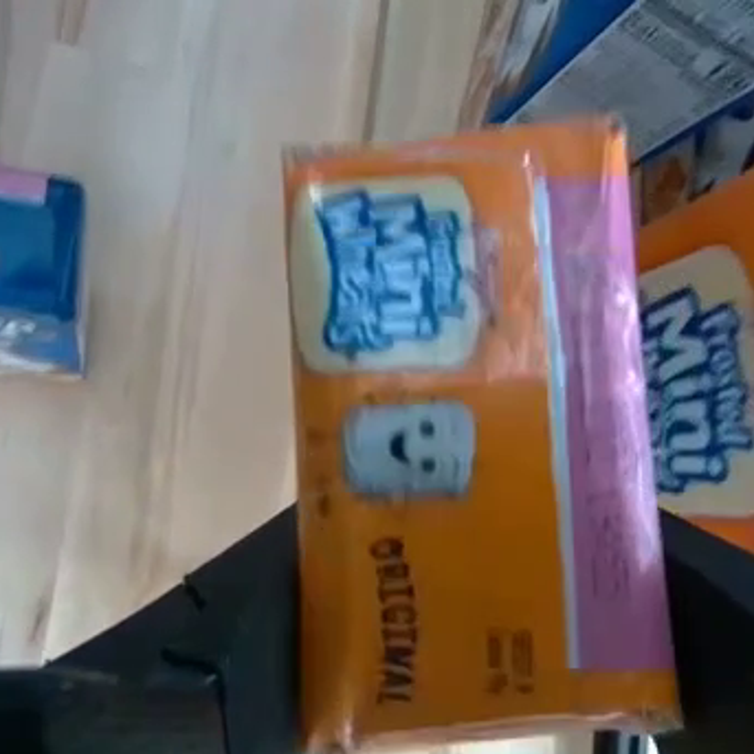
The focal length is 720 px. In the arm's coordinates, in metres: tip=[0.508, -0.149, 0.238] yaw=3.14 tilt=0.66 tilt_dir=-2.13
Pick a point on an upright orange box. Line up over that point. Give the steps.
Upright orange box: at (464, 418)
Spot straight below the gripper: (234, 527)
Offset right in the image ≈ -0.017 m (measured parallel to the ground, though from here the point appears right of the landing spot)
Offset up in the image ≈ 0.010 m
Image right, in the arm's axes = (cos(yaw), sin(yaw)) = (cos(3.14), sin(3.14)) = (-1.000, 0.002)
Image up, in the arm's axes = (-sin(yaw), cos(yaw)) = (-0.002, -1.000)
Move = offset right · image right + offset up · image up = -0.017 · (-1.000, 0.002) + 0.010 · (-0.002, -1.000) = (0.017, -0.010) m
Goal = tip + move = (0.508, -0.149) + (0.017, -0.010) = (0.525, -0.159) m
Distance to move = √(0.017² + (-0.010)²) = 0.01972 m
Lined up before the move (within 0.02 m)? 0.01972 < 0.02, so yes
